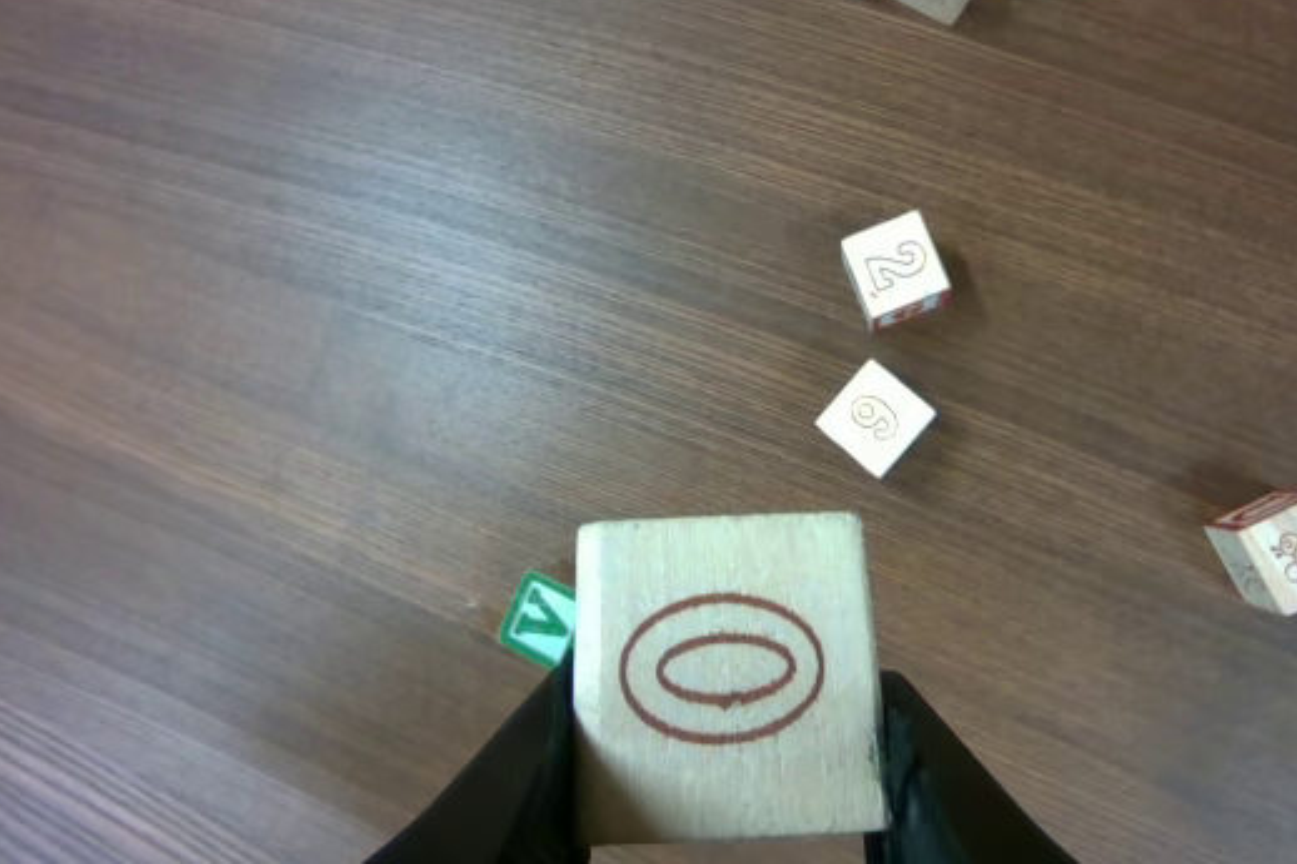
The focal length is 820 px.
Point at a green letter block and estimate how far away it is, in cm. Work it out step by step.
Position in the image: (539, 619)
Edge pixels: (525, 654), (559, 585)
Span in the image = √((559 - 525)² + (654 - 585)²) = 77 px
Actual span ≈ 2.8 cm
Depth = focal length × actual span / span in the image = 820 × 2.8 / 77 = 29.8 cm
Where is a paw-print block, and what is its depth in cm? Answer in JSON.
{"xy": [1288, 549], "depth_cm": 25.6}
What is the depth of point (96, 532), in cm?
35.8
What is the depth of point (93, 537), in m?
0.358
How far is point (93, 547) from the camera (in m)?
0.357
